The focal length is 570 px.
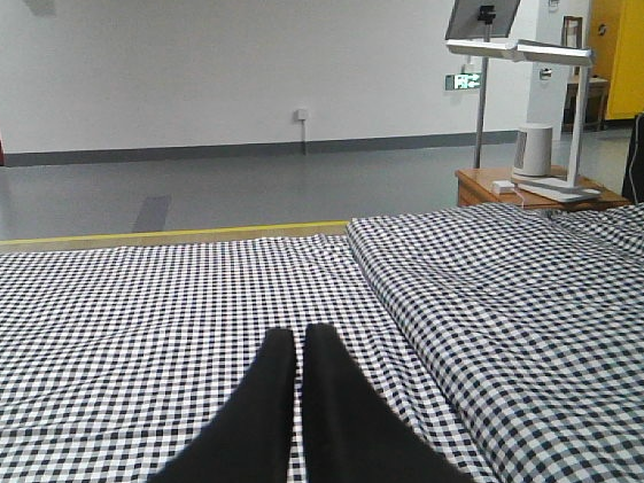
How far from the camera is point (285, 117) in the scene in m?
4.628

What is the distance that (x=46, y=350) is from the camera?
101.4cm

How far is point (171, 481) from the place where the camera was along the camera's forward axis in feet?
0.220

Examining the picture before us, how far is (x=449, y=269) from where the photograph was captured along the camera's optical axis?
1185mm

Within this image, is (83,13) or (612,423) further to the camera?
(83,13)

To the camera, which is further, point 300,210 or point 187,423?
point 300,210

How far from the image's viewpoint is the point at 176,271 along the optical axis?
4.385 feet

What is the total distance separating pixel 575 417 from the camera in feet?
2.354

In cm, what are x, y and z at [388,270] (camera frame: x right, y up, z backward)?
(14.0, -6.0, -119.7)

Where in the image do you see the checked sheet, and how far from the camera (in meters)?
(117, 318), 1.123 meters

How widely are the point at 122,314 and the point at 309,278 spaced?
0.408 m

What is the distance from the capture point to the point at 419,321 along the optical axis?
3.290 feet

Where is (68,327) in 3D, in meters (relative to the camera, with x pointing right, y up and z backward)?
(-0.490, -0.167, -1.093)

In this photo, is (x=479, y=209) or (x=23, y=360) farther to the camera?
(x=479, y=209)

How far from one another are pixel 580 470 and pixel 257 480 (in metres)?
0.675

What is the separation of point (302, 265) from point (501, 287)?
0.468m

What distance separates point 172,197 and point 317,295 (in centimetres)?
261.7

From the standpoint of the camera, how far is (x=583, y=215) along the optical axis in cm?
156.7
